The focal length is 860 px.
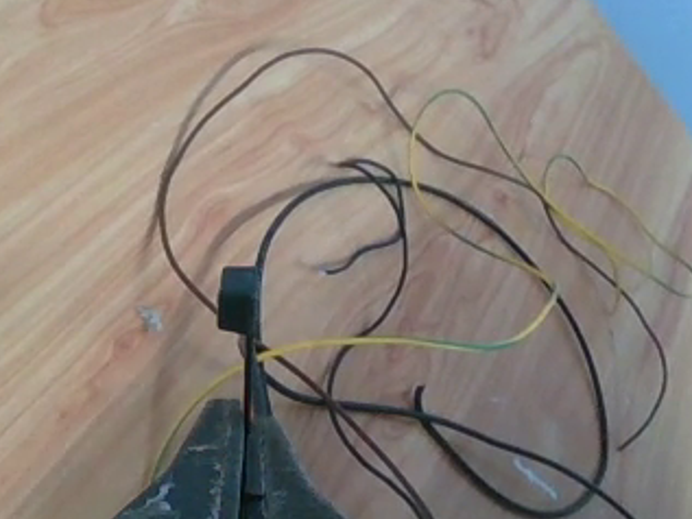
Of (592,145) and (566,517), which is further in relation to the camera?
(592,145)

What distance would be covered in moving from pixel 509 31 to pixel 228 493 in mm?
441

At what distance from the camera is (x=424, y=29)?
434 mm

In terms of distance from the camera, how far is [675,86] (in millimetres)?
681

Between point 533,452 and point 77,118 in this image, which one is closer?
point 77,118

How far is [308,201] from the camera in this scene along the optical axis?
12.40 inches

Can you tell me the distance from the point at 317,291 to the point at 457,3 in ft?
0.78

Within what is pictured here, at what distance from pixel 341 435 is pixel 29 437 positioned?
0.347 ft

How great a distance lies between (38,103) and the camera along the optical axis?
25.0 centimetres

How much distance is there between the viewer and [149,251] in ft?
0.83

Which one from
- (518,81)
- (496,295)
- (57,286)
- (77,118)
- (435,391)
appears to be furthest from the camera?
(518,81)

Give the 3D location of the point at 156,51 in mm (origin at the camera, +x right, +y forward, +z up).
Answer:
(-66, 295, 72)

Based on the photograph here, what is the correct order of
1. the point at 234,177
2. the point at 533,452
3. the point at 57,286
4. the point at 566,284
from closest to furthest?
the point at 57,286 → the point at 234,177 → the point at 533,452 → the point at 566,284

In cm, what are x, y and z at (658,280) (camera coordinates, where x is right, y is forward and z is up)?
(16.9, 48.7, -1.2)

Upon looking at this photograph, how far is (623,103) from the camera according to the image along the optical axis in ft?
1.86

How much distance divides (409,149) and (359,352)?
0.372ft

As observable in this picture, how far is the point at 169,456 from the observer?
22.7 cm

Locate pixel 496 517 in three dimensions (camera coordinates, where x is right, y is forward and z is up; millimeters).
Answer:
(54, 309, -93)

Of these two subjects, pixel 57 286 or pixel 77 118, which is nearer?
pixel 57 286

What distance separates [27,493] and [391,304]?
0.16 metres

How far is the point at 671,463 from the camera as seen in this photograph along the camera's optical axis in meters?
0.41

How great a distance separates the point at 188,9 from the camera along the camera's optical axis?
1.042ft

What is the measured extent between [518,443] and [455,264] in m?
0.08
